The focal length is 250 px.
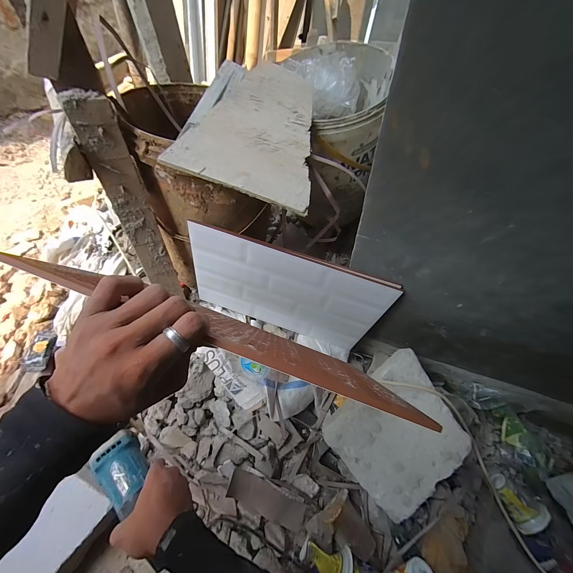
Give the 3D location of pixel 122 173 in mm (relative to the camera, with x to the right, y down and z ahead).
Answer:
(-262, -180, 406)

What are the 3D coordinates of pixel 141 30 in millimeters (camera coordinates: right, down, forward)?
(-291, -512, 508)

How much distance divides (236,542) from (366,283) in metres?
0.569

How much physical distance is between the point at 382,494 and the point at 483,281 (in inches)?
16.62

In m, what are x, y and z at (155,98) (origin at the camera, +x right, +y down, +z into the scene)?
(-0.267, -0.383, 0.518)

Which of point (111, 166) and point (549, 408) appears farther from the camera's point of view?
point (549, 408)

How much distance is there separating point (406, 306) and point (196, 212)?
437mm

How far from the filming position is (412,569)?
1.426 ft

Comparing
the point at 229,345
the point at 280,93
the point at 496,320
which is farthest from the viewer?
the point at 280,93

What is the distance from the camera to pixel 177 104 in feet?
1.814

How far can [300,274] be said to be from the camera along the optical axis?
1.572 feet

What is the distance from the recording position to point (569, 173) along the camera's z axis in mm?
242

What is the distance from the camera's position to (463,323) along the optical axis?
46.3cm

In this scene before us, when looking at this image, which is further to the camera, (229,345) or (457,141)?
(457,141)

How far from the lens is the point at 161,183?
44.5cm

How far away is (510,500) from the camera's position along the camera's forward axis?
545mm

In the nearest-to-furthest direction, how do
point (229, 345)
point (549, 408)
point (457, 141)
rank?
point (229, 345) < point (457, 141) < point (549, 408)

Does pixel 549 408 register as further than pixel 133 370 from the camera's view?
Yes

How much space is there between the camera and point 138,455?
1.397 feet

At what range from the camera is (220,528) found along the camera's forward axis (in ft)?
1.700

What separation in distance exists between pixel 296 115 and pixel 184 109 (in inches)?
10.53

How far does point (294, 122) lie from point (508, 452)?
86.5cm

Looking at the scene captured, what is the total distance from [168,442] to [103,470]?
0.199 m
